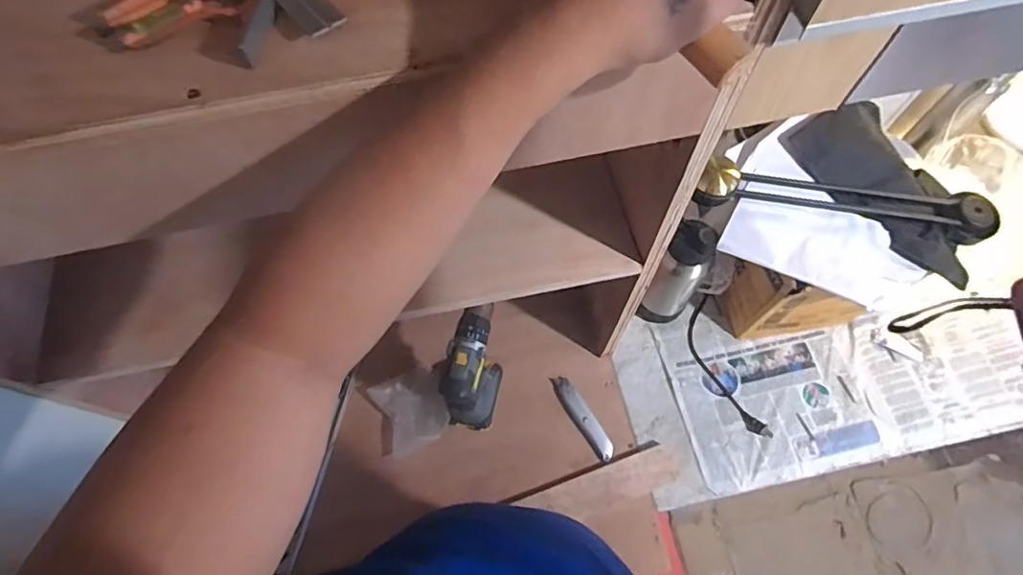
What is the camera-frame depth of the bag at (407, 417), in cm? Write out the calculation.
Edge pixels: (399, 375), (420, 450)
True size across the view ≈ 13.1 cm
Size in the image = sqrt((420 - 399)^2 + (450 - 375)^2) = 78 px
Focal length ≈ 540 px
Distance from the camera = focal length * true size / size in the image = 540 * 13.1 / 78 = 90.7 cm
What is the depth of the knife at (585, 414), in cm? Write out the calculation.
Edge pixels: (555, 377), (611, 459)
True size across the view ≈ 16.7 cm
Size in the image = sqrt((611 - 555)^2 + (459 - 377)^2) = 99 px
Distance from the camera = focal length * true size / size in the image = 540 * 16.7 / 99 = 91.1 cm
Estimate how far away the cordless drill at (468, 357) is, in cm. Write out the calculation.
Edge pixels: (487, 304), (459, 424)
True size across the view ≈ 19.2 cm
Size in the image = sqrt((487 - 459)^2 + (424 - 304)^2) = 123 px
Distance from the camera = focal length * true size / size in the image = 540 * 19.2 / 123 = 84.3 cm
